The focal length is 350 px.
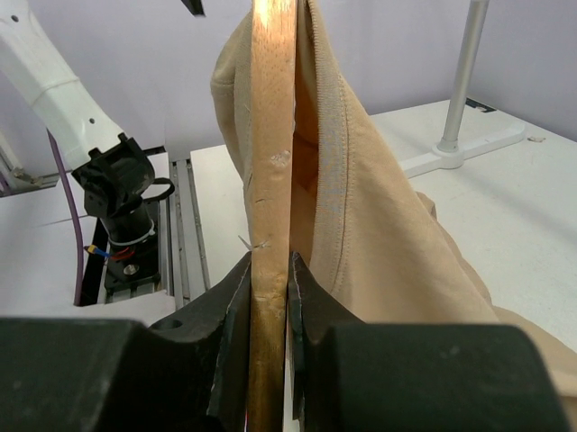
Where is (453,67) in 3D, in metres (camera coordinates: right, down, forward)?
(0.414, -0.388, 0.877)

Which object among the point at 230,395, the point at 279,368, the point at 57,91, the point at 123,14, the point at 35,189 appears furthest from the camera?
the point at 35,189

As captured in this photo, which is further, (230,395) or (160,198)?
(160,198)

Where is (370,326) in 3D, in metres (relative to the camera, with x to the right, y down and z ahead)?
(0.008, 0.010, 0.034)

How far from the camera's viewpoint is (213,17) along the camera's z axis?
0.669 meters

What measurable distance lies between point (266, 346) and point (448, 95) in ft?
3.248

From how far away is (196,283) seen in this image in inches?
17.91

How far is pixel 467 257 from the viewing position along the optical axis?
0.441 m

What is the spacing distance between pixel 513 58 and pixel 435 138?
0.255 m

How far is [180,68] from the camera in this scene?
0.703m

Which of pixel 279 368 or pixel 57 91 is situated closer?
pixel 279 368

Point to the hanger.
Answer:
[271, 135]

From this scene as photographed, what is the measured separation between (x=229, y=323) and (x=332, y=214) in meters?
0.074

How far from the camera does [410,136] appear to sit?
0.739 meters

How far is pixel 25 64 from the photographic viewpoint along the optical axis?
372 mm

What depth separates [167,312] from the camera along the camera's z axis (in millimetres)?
411

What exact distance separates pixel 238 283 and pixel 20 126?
76.7cm

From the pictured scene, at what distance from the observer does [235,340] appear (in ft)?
0.274
